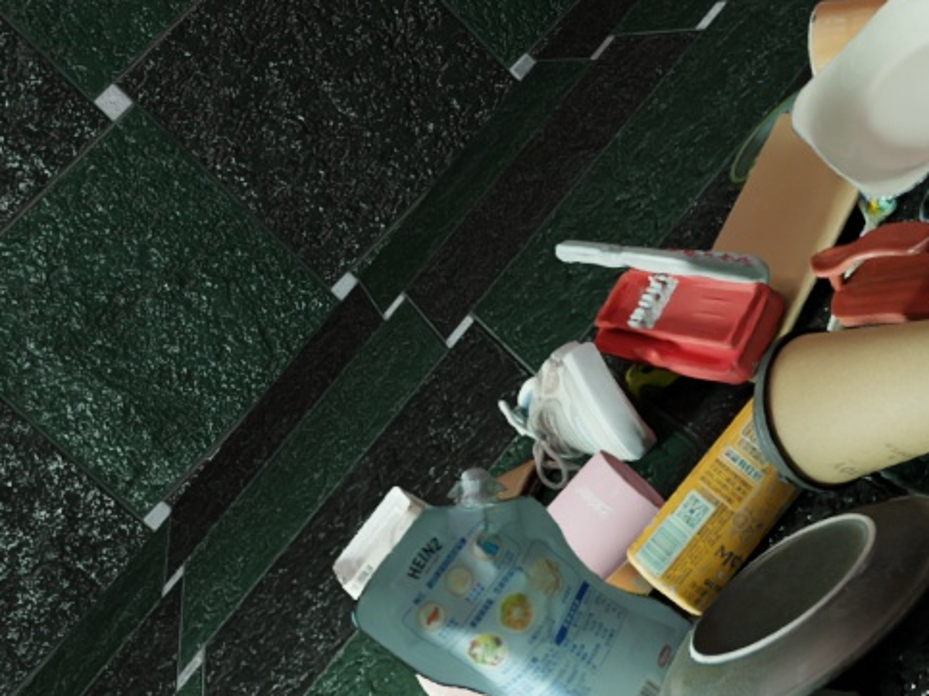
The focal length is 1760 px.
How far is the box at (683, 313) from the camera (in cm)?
127.6
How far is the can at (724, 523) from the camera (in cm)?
104.3
